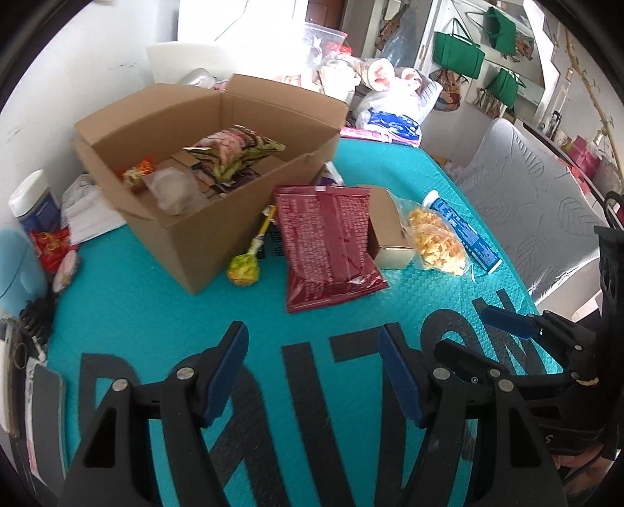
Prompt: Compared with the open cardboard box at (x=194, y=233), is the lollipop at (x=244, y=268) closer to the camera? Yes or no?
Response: no

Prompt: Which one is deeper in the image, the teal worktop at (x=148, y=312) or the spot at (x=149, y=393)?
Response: the teal worktop at (x=148, y=312)

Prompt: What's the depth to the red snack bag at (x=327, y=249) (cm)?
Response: 20.8 cm

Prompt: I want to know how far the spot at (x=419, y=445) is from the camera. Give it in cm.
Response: 13.8 cm

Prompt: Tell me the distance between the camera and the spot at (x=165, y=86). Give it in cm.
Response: 32.4 cm

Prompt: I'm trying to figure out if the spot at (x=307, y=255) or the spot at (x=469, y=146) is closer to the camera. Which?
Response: the spot at (x=307, y=255)

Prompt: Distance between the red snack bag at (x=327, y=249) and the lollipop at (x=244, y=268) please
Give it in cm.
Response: 7.3 cm

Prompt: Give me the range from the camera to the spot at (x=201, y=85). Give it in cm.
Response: 38.6 cm

